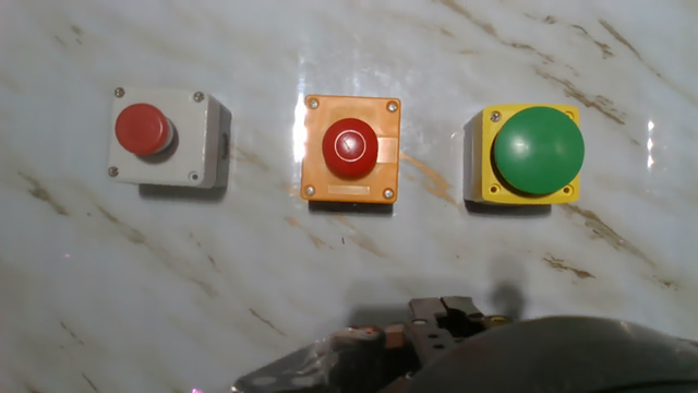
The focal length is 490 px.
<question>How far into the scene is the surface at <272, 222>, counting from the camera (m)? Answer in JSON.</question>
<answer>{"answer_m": 0.426}</answer>
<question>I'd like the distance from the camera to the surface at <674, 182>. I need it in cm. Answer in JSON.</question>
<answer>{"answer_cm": 42.8}</answer>
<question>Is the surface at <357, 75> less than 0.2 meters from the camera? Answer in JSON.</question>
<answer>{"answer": false}</answer>
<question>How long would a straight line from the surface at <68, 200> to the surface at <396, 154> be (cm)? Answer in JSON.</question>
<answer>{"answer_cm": 28.6}</answer>
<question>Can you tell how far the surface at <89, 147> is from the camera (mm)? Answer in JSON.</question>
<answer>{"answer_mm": 428}</answer>
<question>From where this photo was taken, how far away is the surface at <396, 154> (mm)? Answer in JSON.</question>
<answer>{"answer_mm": 364}</answer>
